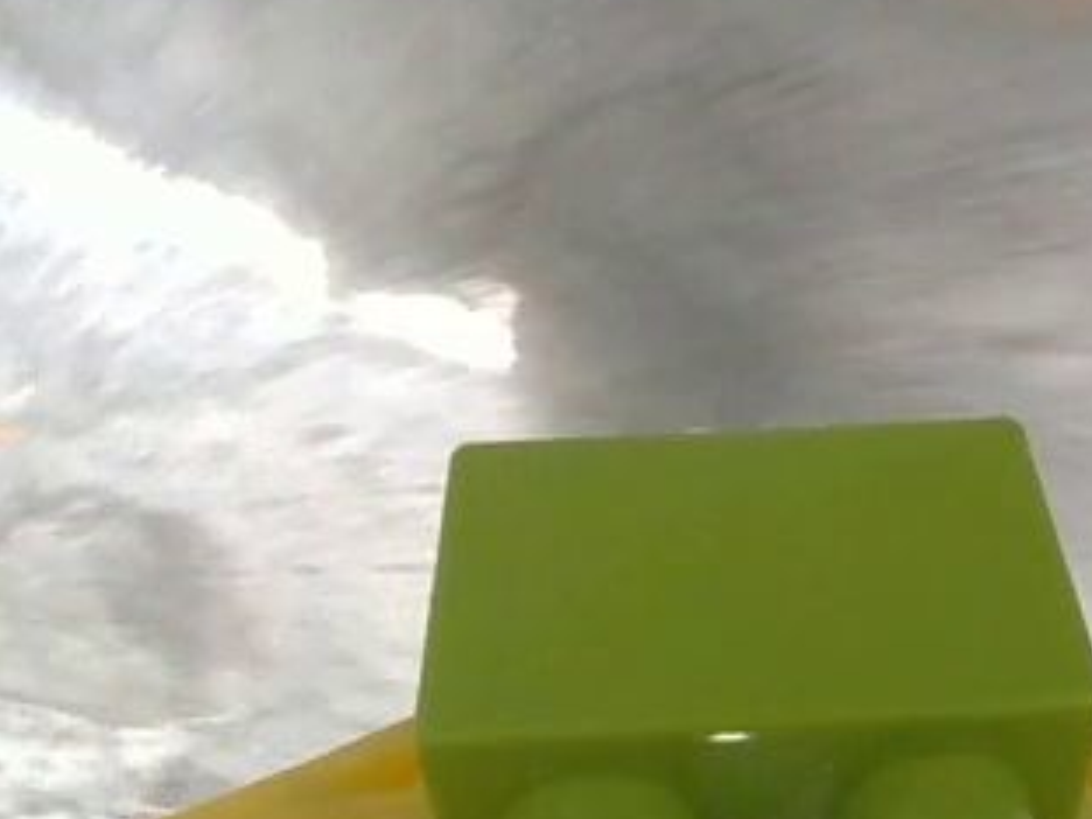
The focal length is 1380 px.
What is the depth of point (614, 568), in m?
0.069
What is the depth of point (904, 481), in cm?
7.4
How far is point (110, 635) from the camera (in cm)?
13.9
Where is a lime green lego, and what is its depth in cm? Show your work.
Position in the image: (764, 694)
Endpoints: (431, 796), (1085, 765)
Span in pixels = sqrt((1085 - 431)^2 + (796 - 765)^2) = 655 px
Physical span: about 3.1 cm
Distance = focal length * physical span / span in pixels = 1380 * 3.1 / 655 = 6.5 cm
